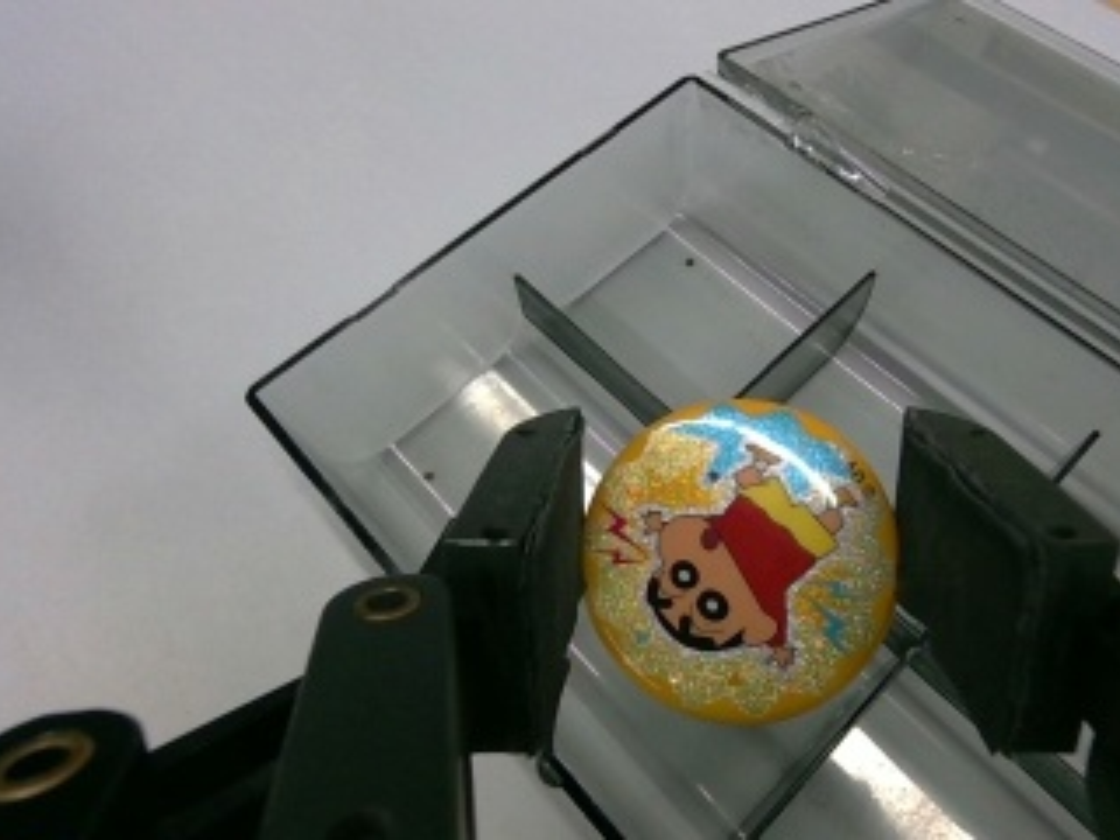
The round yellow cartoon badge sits 8.8 cm from the camera.
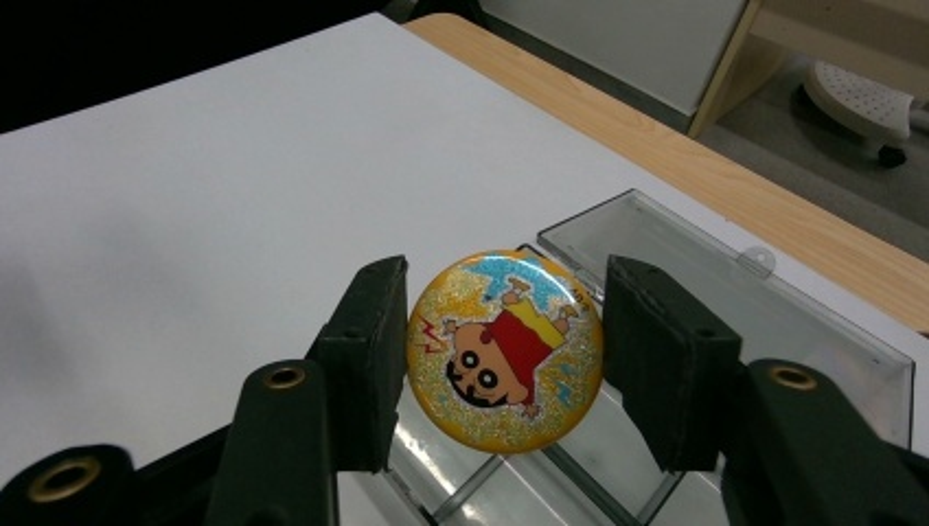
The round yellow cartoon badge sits 8.6 cm from the camera.
